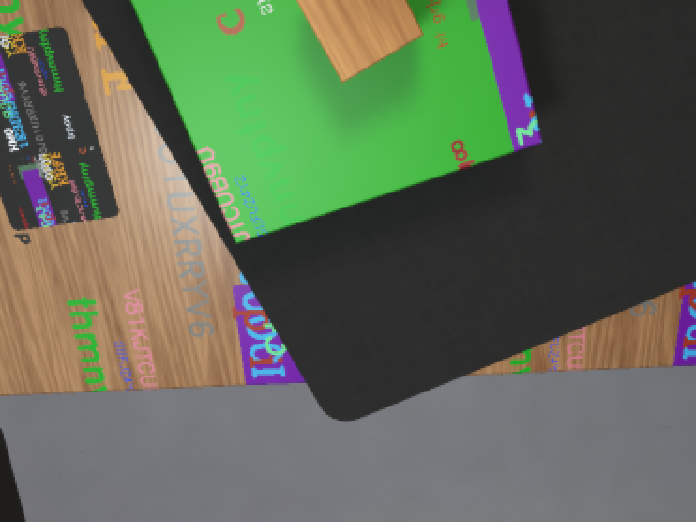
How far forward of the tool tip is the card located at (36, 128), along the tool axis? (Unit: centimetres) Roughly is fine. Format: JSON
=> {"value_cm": 28}
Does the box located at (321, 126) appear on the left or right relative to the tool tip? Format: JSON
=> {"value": "left"}
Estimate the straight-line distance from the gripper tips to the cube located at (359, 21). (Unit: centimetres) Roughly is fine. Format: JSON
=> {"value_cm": 21}
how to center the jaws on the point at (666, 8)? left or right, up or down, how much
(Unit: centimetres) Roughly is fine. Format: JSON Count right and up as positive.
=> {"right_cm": 12, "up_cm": 5}
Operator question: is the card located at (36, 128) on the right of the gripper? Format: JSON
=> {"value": false}
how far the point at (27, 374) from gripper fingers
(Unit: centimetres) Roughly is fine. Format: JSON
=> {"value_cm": 36}
